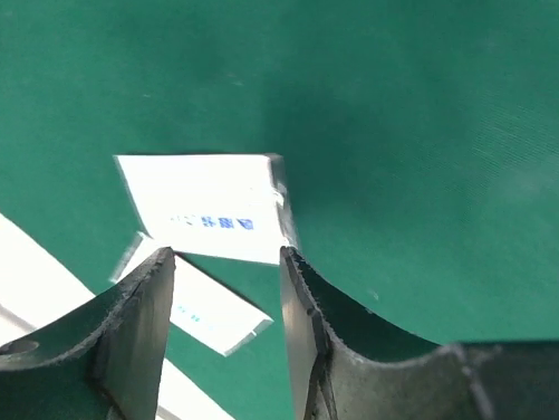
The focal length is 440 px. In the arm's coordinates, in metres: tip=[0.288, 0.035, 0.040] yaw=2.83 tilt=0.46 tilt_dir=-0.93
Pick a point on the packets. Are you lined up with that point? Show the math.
Packets: pixel (205, 203)
Going straight down, the gripper lands at: (253, 214)
Gap right in the picture: about -0.021 m
Gap up in the picture: about -0.001 m
Picture right, in the arm's axes = (cos(yaw), sin(yaw)) = (cos(2.83), sin(2.83)) = (-0.952, 0.307)
Picture up, in the arm's axes = (-sin(yaw), cos(yaw)) = (-0.307, -0.952)
Move = gap right * picture right + gap up * picture up = -0.021 * (-0.952, 0.307) + (-0.001) * (-0.307, -0.952) = (0.020, -0.005) m
Target = tip + move = (0.288, 0.035) + (0.020, -0.005) = (0.308, 0.030) m
Length of the move = sqrt(0.020^2 + (-0.005)^2) = 0.021 m
Lined up (within 0.02 m)? 0.021 >= 0.02, so no
